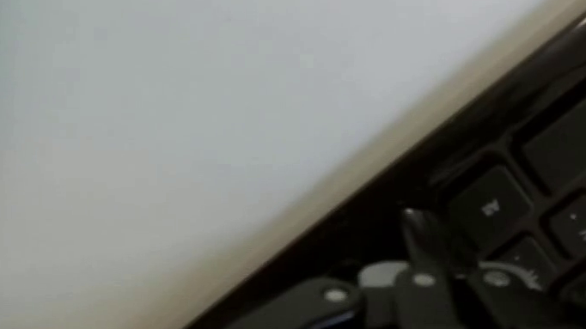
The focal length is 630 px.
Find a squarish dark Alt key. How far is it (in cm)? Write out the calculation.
Location: (491, 206)
Endpoints: (470, 185), (506, 228)
Size in pixels = √((506 − 470)² + (228 − 185)²) = 56 px
Actual size ≈ 1.6 cm
Depth = focal length × actual size / size in pixels = 630 × 1.6 / 56 = 18.0 cm
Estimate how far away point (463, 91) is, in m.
0.174
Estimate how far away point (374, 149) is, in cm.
17.5
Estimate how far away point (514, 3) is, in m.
0.169
